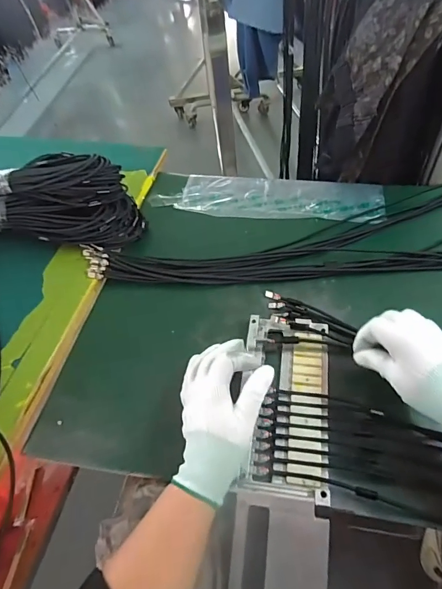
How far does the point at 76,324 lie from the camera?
51.0 centimetres

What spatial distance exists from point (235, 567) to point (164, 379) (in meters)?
0.212

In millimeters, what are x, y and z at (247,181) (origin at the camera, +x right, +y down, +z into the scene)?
(50, -206, 668)

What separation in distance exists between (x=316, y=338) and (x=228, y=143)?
616 millimetres

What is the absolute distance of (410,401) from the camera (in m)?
0.358

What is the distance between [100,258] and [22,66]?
90.25 inches

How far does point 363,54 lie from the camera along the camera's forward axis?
1.745 ft

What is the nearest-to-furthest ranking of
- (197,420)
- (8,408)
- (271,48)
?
(197,420) < (8,408) < (271,48)

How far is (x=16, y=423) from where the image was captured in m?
0.439

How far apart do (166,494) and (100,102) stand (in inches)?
105.28

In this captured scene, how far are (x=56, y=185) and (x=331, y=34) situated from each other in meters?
0.634

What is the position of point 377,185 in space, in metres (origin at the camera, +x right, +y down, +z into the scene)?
(0.269, -0.188, 0.624)

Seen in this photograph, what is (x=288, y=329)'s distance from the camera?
0.477 m

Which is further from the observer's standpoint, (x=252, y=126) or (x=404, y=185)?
(x=252, y=126)

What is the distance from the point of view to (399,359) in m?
0.365

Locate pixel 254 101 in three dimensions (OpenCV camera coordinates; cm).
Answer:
(20.0, -111.0, 209.5)

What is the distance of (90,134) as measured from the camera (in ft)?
8.093

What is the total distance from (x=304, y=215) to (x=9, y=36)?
233.2cm

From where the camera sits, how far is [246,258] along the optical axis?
0.561 meters

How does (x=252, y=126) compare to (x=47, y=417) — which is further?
(x=252, y=126)

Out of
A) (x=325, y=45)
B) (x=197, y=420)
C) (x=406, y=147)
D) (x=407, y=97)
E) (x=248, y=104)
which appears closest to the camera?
(x=197, y=420)

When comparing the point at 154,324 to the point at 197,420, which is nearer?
the point at 197,420

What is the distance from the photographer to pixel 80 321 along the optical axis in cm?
51.3
